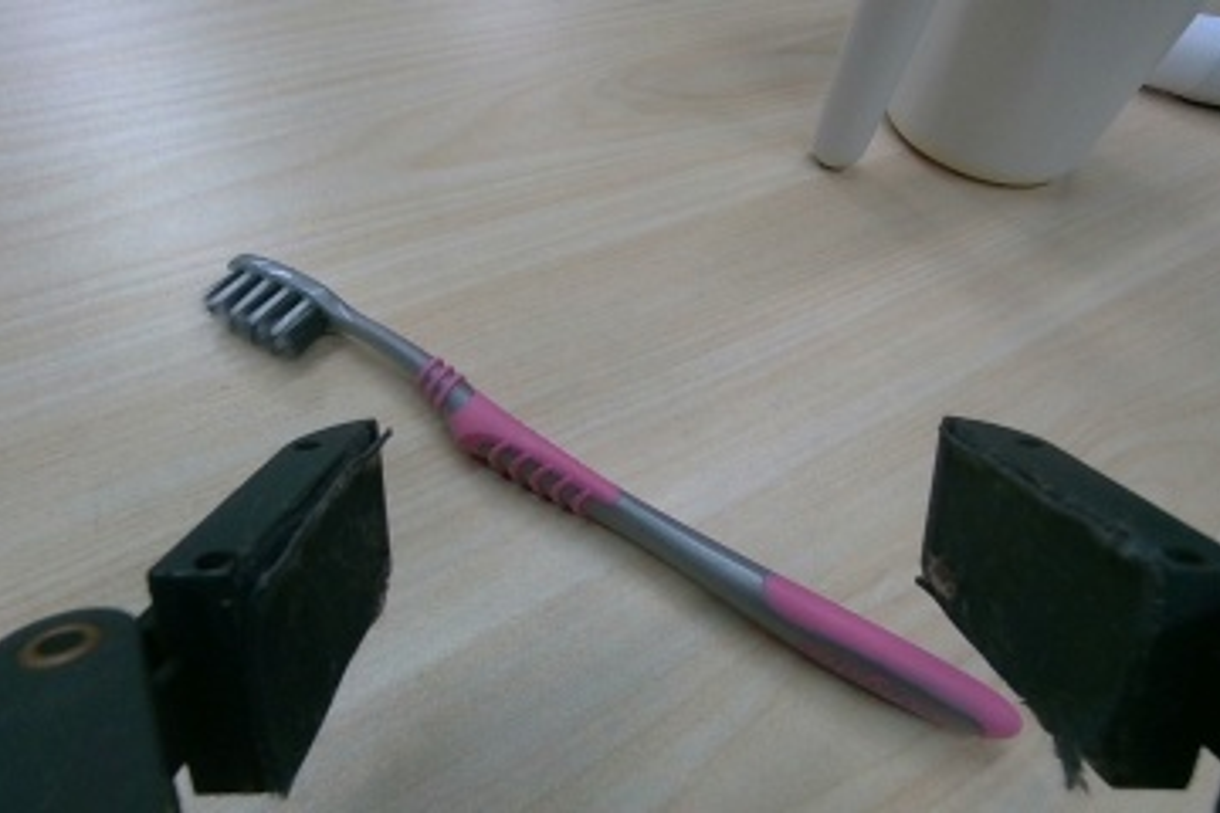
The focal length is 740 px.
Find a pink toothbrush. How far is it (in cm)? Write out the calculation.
Position in the image: (279, 306)
Edges: (228, 278), (1016, 730)
Span in pixels = √((1016 - 228)² + (730 - 278)²) = 908 px
Physical span ≈ 18.4 cm
Distance from the camera = focal length · physical span / span in pixels = 740 · 18.4 / 908 = 15.0 cm
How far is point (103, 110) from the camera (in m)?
0.209
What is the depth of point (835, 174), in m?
0.236
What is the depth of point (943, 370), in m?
0.188
